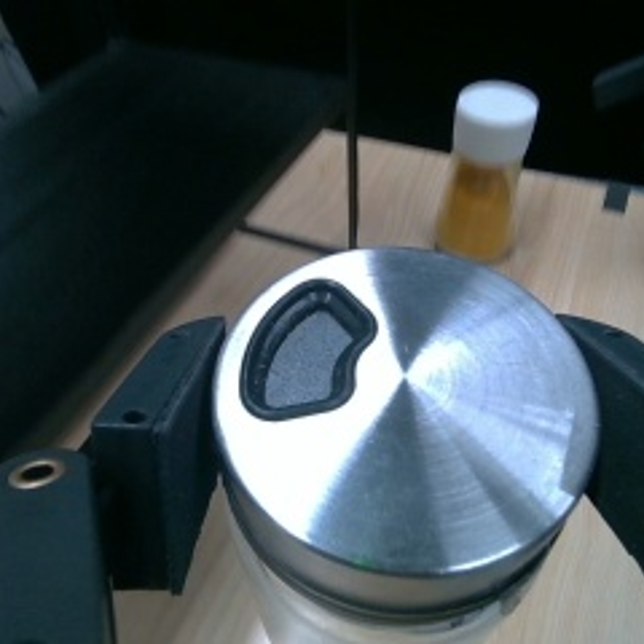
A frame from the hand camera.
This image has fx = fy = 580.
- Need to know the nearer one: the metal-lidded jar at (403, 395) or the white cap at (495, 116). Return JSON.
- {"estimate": "metal-lidded jar"}
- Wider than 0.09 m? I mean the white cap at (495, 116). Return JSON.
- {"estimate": false}
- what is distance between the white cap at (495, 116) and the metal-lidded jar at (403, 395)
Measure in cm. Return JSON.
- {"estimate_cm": 48.7}
